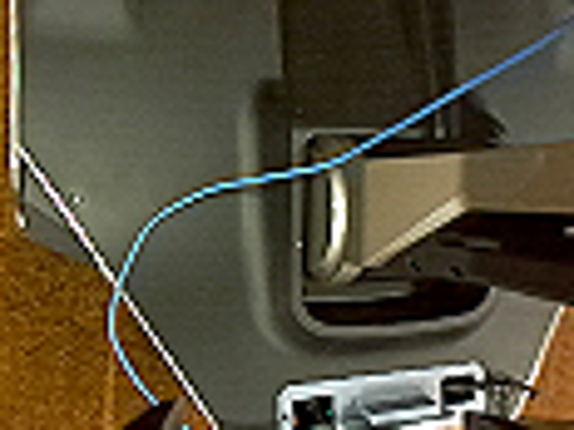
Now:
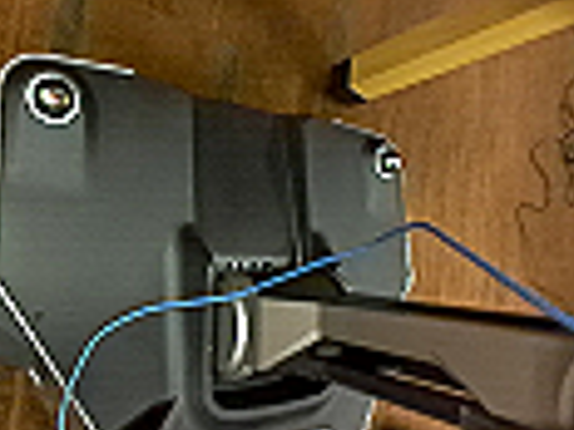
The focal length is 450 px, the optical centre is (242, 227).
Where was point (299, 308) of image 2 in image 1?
[427, 164]
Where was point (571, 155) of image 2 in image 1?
out of view
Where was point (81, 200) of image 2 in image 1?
[124, 49]
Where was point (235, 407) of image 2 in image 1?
[339, 323]
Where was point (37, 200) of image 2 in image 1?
[68, 50]
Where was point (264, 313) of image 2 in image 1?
[370, 179]
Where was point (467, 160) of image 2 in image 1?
out of view
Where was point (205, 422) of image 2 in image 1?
[296, 338]
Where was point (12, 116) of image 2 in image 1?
out of view
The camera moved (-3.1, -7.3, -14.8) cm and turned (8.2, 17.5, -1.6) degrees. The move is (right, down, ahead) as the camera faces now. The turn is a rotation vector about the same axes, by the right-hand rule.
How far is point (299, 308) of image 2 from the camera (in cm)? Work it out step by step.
Same point in image 1: (427, 164)
Lens distortion: small
Corrected for the turn = (427, 164) rotated by (-8.2, -17.5, 1.6) degrees = (280, 234)
Disparity in y = 234 - 308 = -74 px
Pixels from centre = 234 - 227 = 7 px
Depth = (focal length × move down - pixels from centre × move ahead) / disparity = (450 × (-7.3) - 7 × (-14.8)) / (-74) = (-3285 - (-103.6)) / (-74) = -3181.4 / (-74) = 43.0 cm
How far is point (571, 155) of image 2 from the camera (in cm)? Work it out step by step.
Same point in image 1: out of view, so can't triangulate
Estimated depth ≈ 180.6 cm
